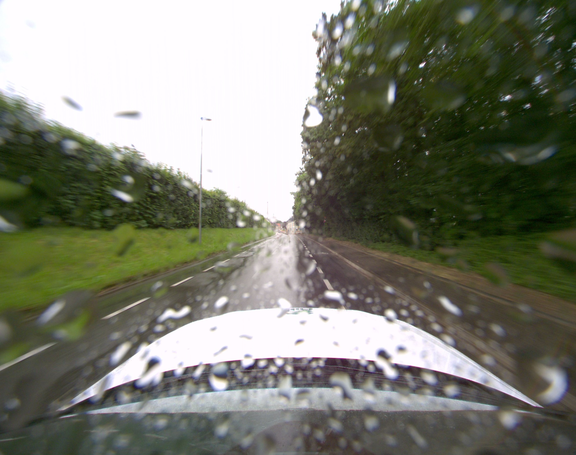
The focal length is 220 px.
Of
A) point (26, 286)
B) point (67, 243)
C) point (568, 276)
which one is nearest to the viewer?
point (568, 276)

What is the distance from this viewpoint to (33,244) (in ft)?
18.4

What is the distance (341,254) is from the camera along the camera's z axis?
36.0 ft

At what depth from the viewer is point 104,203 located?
356 inches

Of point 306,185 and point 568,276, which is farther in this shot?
point 306,185

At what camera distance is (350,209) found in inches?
607

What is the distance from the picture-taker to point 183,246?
11.2 metres

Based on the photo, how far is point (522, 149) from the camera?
474 centimetres

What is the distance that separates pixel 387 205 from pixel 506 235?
475cm

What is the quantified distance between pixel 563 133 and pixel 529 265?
2.48m

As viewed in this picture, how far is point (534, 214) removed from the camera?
4.92 meters

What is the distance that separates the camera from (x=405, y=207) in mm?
8712

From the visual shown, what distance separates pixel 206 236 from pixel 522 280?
634 inches

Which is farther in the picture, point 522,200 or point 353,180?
point 353,180

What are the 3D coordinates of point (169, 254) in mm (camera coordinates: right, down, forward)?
(-5234, 1207, 9220)

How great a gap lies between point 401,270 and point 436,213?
2.05m

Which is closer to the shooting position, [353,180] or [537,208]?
[537,208]

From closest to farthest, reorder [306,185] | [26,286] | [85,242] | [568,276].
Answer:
[568,276] < [26,286] < [85,242] < [306,185]

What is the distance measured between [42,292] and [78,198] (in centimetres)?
560

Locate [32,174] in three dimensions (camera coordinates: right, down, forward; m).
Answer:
(-7.98, -1.58, 6.63)

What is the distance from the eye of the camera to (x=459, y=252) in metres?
6.54

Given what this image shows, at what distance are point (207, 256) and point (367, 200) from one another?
9.41m

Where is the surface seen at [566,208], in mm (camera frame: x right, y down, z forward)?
(5048, -315, 3962)
